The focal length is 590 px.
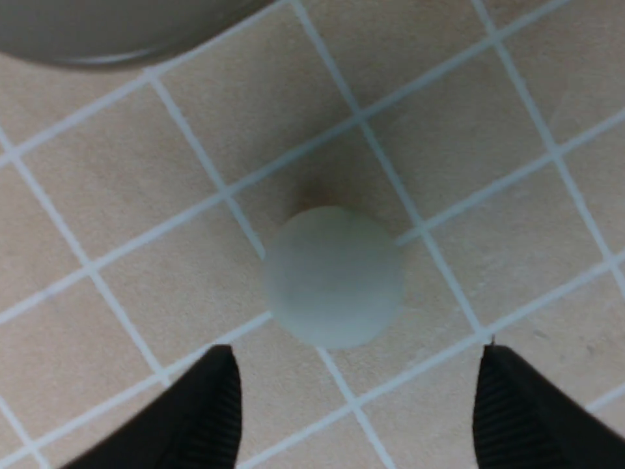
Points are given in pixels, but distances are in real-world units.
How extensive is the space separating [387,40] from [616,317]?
0.376 ft

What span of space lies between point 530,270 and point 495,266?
11 mm

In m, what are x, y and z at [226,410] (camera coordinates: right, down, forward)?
(-0.015, 0.030, 0.102)

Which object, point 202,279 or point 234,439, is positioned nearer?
point 234,439

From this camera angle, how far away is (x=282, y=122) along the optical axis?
0.18 m

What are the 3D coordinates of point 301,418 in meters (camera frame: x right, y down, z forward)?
(-0.004, 0.060, 0.190)

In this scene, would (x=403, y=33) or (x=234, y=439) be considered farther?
(x=403, y=33)

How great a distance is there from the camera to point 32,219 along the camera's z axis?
0.18m

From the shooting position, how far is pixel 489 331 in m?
0.19

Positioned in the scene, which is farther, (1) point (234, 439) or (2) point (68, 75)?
(2) point (68, 75)

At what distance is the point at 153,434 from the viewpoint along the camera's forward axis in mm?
83

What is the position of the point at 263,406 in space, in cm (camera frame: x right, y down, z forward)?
(-1.6, 5.5, 19.0)

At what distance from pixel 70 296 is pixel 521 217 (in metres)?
0.14

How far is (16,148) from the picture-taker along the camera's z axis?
18.0cm

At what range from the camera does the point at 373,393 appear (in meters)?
0.19

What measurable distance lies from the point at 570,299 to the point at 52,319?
163mm

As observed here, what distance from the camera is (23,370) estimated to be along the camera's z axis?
0.19 meters

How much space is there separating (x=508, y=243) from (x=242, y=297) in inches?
3.37

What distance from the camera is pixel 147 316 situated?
0.19m

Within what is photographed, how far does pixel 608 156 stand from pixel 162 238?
0.462 feet

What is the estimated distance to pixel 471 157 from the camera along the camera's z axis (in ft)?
0.59
